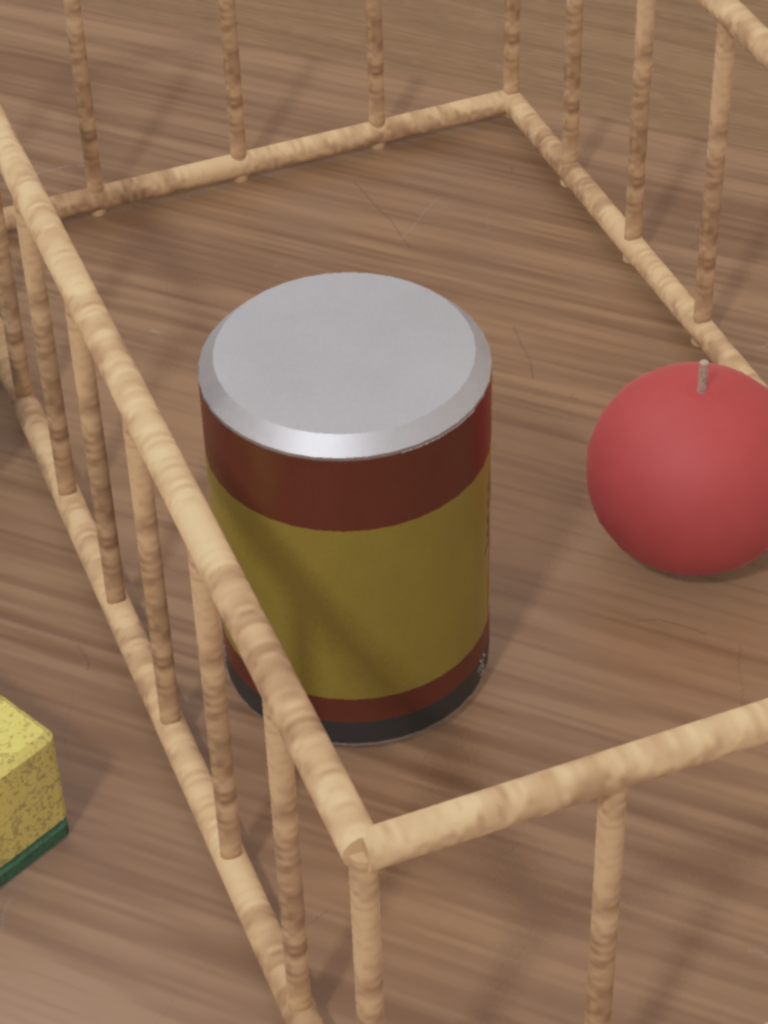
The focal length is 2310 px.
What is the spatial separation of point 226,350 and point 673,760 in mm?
181

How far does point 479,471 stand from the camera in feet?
1.917

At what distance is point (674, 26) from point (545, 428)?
75.89 inches

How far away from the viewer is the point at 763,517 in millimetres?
642

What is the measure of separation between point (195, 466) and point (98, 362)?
0.531 ft

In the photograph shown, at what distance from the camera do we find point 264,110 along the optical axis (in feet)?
2.846

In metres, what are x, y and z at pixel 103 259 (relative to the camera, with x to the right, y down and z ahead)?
(-0.097, -0.087, 0.798)

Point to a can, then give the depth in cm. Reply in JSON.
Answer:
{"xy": [357, 494], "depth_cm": 56.1}

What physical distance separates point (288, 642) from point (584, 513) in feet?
0.431

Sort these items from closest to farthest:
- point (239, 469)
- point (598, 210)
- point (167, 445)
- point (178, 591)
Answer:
point (167, 445) → point (239, 469) → point (178, 591) → point (598, 210)

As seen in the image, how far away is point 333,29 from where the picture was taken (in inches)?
101.38

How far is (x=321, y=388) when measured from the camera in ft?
1.860

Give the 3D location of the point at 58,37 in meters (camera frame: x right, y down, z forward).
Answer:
(-0.129, -0.187, 0.911)

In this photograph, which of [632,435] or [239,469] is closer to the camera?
[239,469]

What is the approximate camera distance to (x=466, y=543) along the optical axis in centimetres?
59.3

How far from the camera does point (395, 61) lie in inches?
99.25

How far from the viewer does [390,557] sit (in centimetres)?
57.7

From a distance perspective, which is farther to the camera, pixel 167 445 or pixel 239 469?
pixel 239 469
